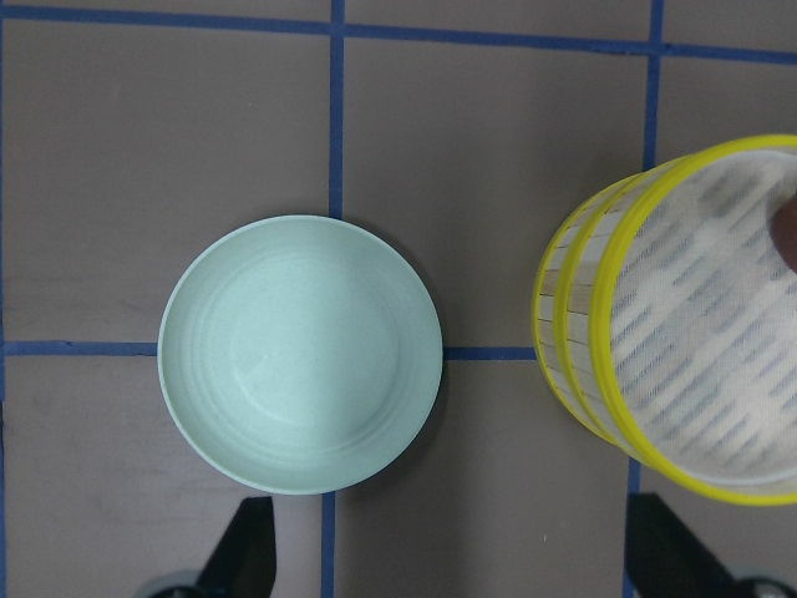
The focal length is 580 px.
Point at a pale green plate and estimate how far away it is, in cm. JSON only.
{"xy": [300, 343], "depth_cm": 43.1}
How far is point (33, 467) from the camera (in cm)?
42.2
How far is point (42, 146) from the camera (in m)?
0.412
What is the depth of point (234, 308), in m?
0.425
